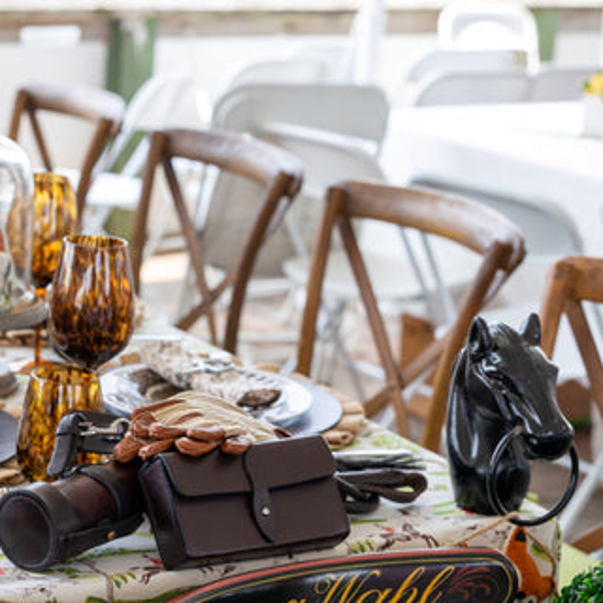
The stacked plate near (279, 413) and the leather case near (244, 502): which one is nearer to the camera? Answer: The leather case.
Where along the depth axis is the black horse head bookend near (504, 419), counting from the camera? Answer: About 2.14 meters.
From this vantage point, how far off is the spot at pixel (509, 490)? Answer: About 2.17 meters.
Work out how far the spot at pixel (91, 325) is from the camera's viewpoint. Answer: About 2.33 meters.
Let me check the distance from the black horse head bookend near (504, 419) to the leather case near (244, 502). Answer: About 0.33 meters.
